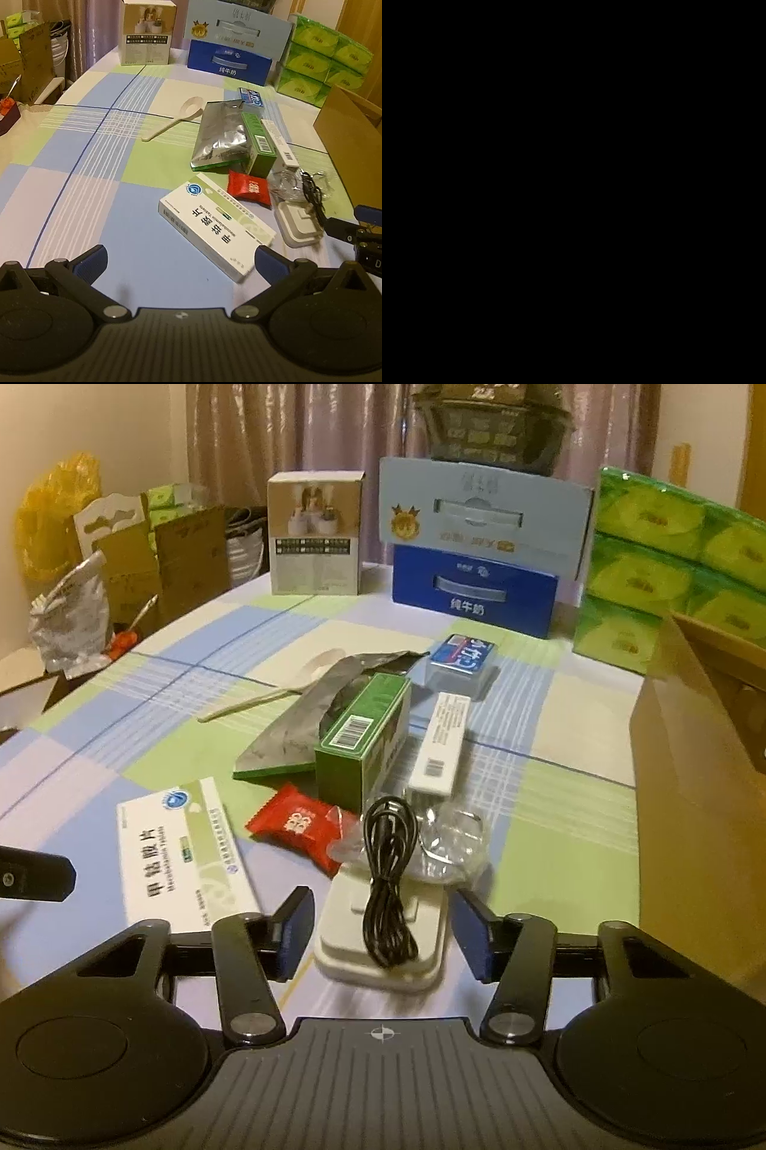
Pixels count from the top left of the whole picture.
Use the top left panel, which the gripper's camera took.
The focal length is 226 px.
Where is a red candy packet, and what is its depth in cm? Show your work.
Location: (250, 187)
Edge pixels: (227, 182), (268, 193)
Size in the image = √((268 - 227)² + (193 - 182)²) = 42 px
True size ≈ 5.7 cm
Depth = focal length × true size / size in the image = 226 × 5.7 / 42 = 30.7 cm
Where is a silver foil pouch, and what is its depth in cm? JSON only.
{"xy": [221, 136], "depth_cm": 31.1}
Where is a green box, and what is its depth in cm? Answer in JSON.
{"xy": [259, 145], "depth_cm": 28.8}
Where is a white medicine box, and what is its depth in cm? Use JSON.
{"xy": [215, 224], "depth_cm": 23.2}
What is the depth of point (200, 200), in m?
0.250
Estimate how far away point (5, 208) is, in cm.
22.6
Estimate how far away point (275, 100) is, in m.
0.516
